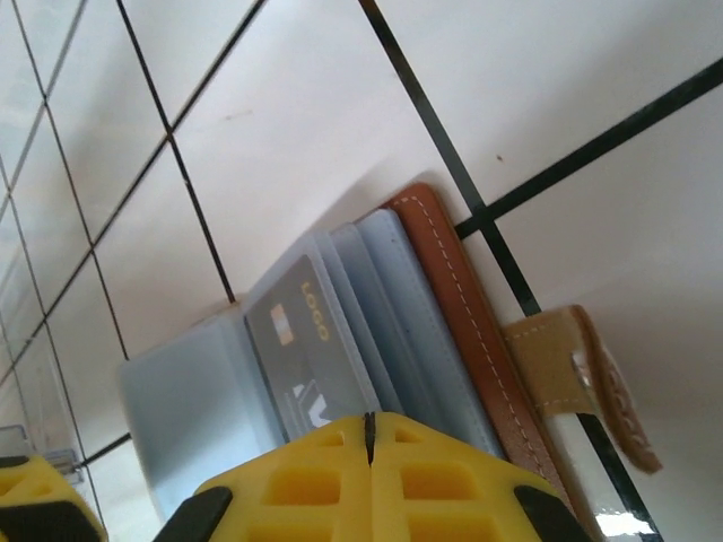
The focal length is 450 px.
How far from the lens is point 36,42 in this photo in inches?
10.23

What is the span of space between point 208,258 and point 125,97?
0.307ft

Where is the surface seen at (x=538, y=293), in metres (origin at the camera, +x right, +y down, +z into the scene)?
(0.039, 0.004, 0.099)

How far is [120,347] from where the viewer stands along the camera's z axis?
23.1cm

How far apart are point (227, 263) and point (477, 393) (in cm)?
10.4

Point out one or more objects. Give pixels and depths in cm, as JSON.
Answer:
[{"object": "card holder", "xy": [455, 294], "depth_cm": 10.7}]

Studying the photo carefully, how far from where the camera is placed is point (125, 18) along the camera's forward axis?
0.196m

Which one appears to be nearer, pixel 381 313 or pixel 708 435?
pixel 708 435

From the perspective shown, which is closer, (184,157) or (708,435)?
(708,435)

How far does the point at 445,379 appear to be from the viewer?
4.20 inches

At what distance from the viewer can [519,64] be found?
96 millimetres

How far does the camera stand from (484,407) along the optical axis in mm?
105

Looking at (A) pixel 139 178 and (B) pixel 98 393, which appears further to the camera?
(B) pixel 98 393

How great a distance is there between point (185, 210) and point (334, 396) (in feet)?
0.364

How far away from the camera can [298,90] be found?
0.137 meters

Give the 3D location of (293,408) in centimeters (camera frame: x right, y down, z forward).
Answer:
(-2.0, 3.8, 12.8)

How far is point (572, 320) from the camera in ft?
0.309

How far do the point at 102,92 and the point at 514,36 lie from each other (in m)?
0.204
